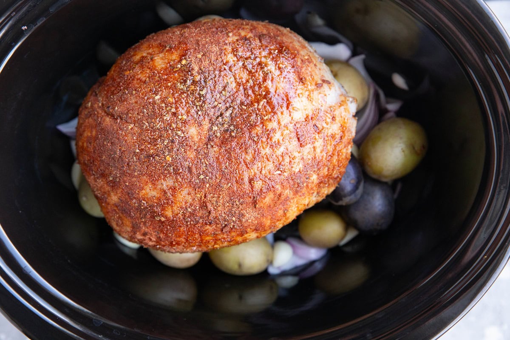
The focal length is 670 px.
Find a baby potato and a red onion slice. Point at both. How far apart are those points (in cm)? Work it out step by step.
Baby potato: at (393, 148), depth ~ 51.0 cm
Red onion slice: at (332, 51), depth ~ 54.2 cm
Gap in the image plane ~ 9.0 cm
Depth gap = 54.2 - 51.0 = 3.2 cm
Straight-line distance = sqrt(gap in the image plane**2 + depth gap**2) = sqrt(9.0**2 + 3.2**2) = 9.6 cm
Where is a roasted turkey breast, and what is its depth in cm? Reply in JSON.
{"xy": [213, 135], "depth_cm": 43.3}
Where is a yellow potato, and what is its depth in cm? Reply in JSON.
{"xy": [244, 257], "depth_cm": 51.4}
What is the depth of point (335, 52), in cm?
54.3
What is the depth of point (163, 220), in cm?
44.9
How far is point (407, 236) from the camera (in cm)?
51.3
